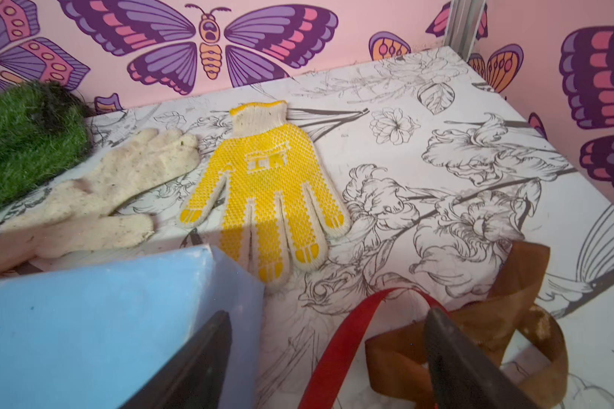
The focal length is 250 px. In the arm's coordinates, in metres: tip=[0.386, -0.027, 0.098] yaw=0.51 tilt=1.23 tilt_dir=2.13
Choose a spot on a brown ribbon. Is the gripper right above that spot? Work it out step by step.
Brown ribbon: pixel (487, 319)
Going straight down, the gripper lands at: (344, 370)
Error right in the picture: about 0.089 m
Error up in the picture: about 0.021 m
Picture right, in the arm's axes = (cos(yaw), sin(yaw)) = (cos(0.51), sin(0.51)) = (0.873, 0.488)
Picture up, in the arm's axes = (-sin(yaw), cos(yaw)) = (-0.488, 0.873)
Move = error right * picture right + error up * picture up = 0.089 * (0.873, 0.488) + 0.021 * (-0.488, 0.873) = (0.067, 0.062) m
Goal = tip + move = (0.386, -0.027) + (0.067, 0.062) = (0.453, 0.035) m
Length of the move = sqrt(0.067^2 + 0.062^2) = 0.091 m
Lined up (within 0.02 m)? 0.091 >= 0.02, so no
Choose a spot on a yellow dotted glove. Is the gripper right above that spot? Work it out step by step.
Yellow dotted glove: pixel (284, 200)
Going straight down, the gripper lands at: (344, 370)
Error right in the picture: about -0.052 m
Error up in the picture: about 0.126 m
Picture right, in the arm's axes = (cos(yaw), sin(yaw)) = (cos(0.51), sin(0.51)) = (0.873, 0.488)
Picture up, in the arm's axes = (-sin(yaw), cos(yaw)) = (-0.488, 0.873)
Move = error right * picture right + error up * picture up = -0.052 * (0.873, 0.488) + 0.126 * (-0.488, 0.873) = (-0.107, 0.085) m
Goal = tip + move = (0.386, -0.027) + (-0.107, 0.085) = (0.279, 0.058) m
Length of the move = sqrt((-0.107)^2 + 0.085^2) = 0.137 m
Lined up (within 0.02 m)? 0.137 >= 0.02, so no
